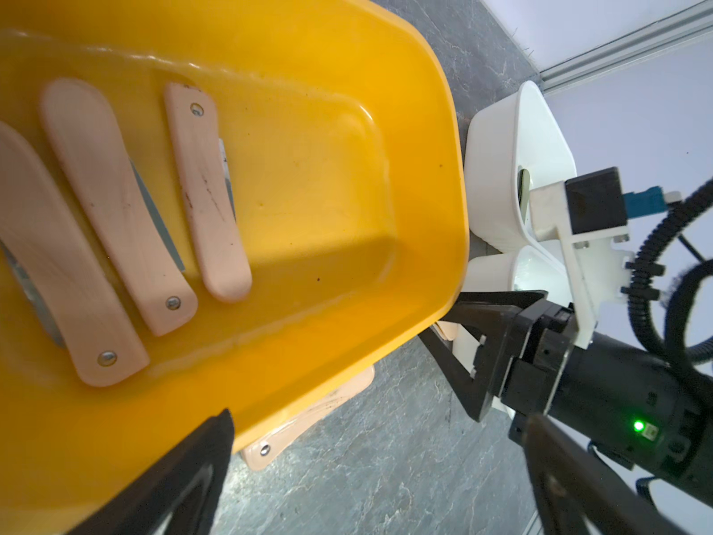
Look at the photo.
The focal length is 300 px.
Point (x=660, y=395) is farther from the camera than point (x=613, y=480) by 59 mm.
Between point (x=388, y=278) and point (x=73, y=96), the lens is nearest to point (x=73, y=96).
Point (x=73, y=96) lies at a distance from point (x=302, y=286) of about 129 mm.
The scene depth at point (x=363, y=380) is 221 mm.
The depth of point (x=559, y=480) is 77 mm.
